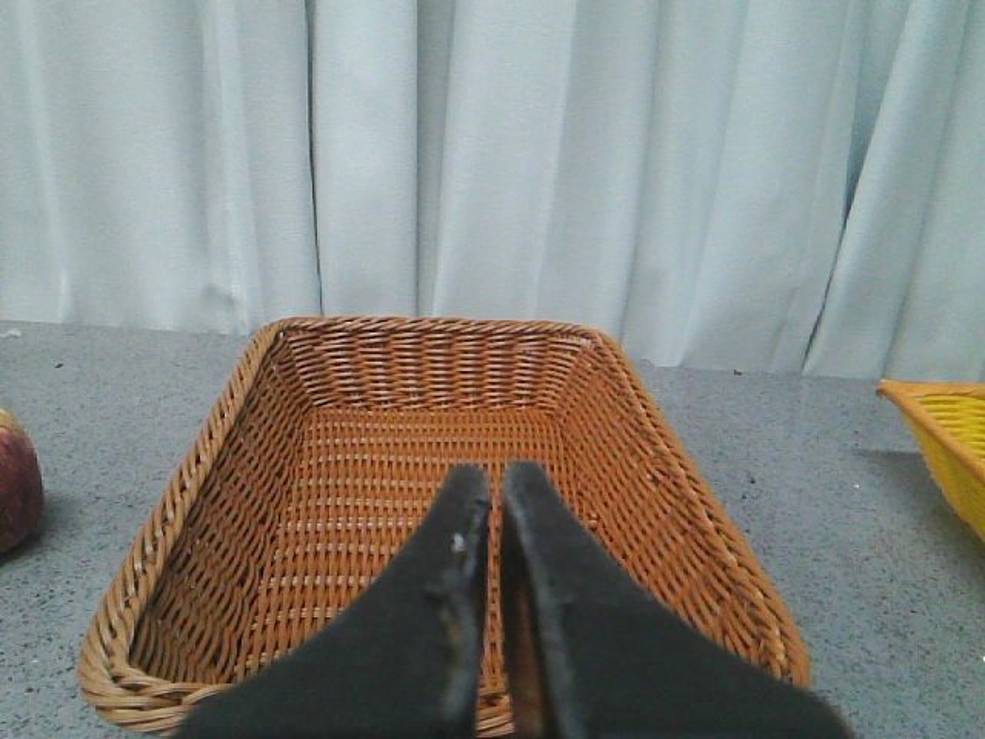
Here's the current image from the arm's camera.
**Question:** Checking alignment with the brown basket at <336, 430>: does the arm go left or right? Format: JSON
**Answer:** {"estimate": "left"}

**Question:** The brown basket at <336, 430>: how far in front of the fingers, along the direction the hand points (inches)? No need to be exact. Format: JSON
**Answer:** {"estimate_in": 13}

